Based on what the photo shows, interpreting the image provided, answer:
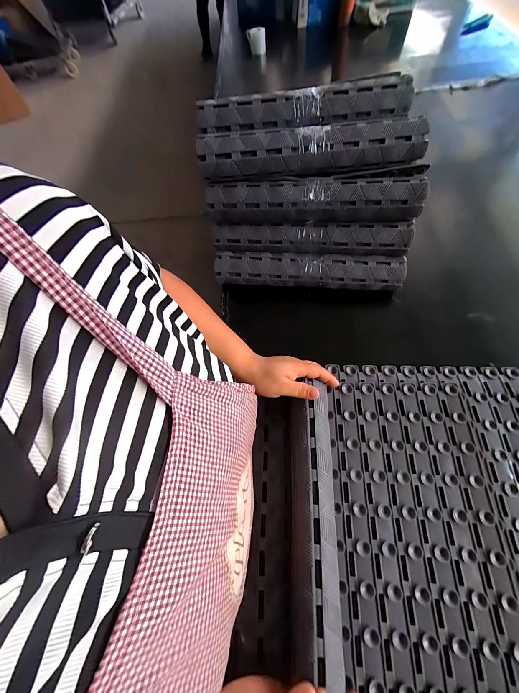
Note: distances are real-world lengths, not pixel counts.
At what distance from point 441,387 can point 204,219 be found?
1.822 feet

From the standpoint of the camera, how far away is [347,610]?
34.5cm

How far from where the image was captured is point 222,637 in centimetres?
20.9

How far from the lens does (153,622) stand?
0.16m

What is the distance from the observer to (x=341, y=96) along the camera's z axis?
46.8cm

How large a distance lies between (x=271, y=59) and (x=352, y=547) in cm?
228.6

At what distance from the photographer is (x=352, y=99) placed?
18.57 inches

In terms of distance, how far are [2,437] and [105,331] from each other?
7.5cm

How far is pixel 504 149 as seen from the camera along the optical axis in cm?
79.9

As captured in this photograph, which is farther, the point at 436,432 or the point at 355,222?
the point at 355,222

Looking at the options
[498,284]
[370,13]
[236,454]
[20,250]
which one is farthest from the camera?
[370,13]

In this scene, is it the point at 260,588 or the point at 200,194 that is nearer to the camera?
the point at 260,588

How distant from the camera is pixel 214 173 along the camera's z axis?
0.48 m

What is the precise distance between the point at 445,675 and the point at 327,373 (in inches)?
15.34

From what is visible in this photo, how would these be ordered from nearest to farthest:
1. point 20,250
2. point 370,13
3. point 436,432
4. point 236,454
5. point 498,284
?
1. point 20,250
2. point 236,454
3. point 436,432
4. point 498,284
5. point 370,13

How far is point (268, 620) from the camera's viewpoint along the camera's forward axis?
1.128 feet

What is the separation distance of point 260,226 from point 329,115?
0.23 meters

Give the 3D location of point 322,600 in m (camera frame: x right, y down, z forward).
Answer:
(0.076, 0.304, 0.311)

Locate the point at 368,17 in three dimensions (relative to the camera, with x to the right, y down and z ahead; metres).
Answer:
(0.451, -1.355, 1.068)

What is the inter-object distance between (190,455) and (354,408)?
0.33m

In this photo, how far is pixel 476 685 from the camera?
313 mm

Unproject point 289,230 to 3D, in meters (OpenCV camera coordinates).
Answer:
(0.062, -0.238, 0.534)
